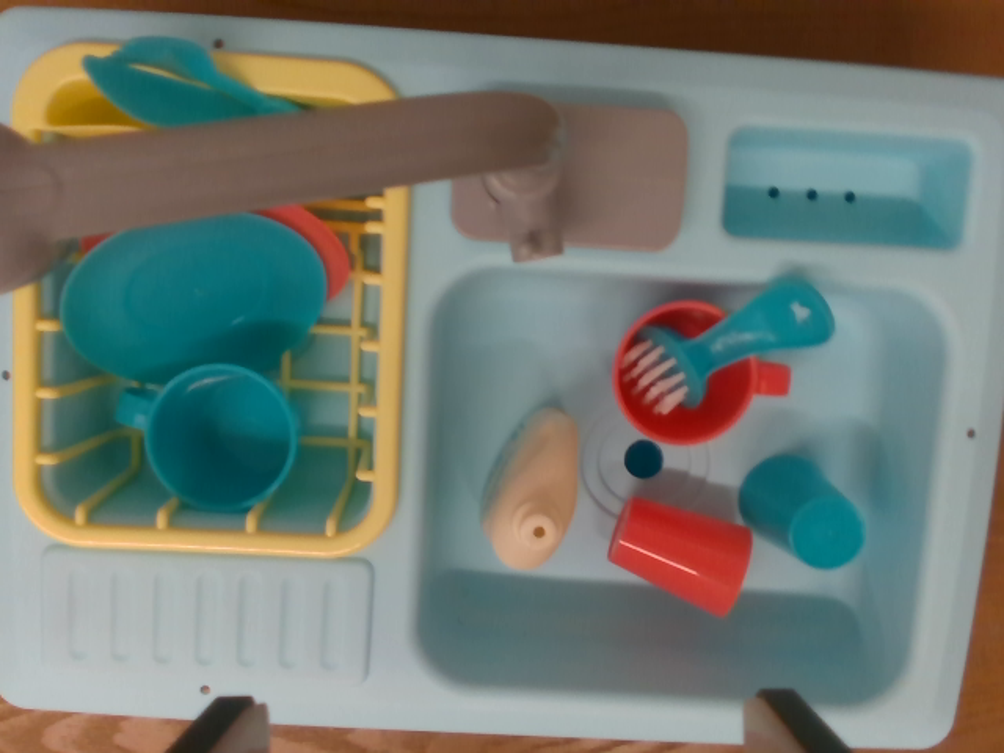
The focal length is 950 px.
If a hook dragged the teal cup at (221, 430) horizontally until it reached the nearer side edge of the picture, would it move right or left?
left
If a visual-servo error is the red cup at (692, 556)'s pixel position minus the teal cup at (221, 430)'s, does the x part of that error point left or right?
right
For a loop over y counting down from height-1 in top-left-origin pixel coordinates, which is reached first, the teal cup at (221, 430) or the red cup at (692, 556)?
the red cup
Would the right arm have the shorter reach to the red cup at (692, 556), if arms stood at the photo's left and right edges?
yes
